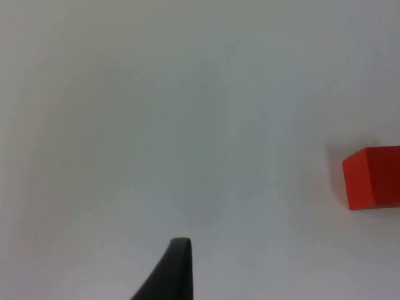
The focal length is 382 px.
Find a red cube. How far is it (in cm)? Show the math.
Location: (371, 178)
Opposite edges: (370, 147), (373, 208)
Size in the image = sqrt((373 - 370)^2 + (208 - 147)^2) = 61 px
True size ≈ 5.1 cm
Distance = focal length * true size / size in the image = 382 * 5.1 / 61 = 31.9 cm
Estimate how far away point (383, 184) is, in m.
0.318
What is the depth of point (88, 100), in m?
0.381
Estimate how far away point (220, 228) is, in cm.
35.3
